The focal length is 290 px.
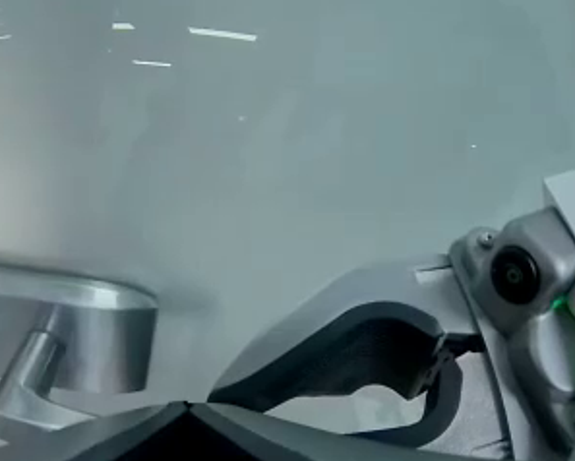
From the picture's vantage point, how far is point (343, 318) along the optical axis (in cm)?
9.2

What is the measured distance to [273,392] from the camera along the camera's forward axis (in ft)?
0.281

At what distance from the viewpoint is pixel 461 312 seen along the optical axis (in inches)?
3.60

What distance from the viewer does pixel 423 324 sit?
9.1 cm

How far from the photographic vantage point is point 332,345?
91 mm
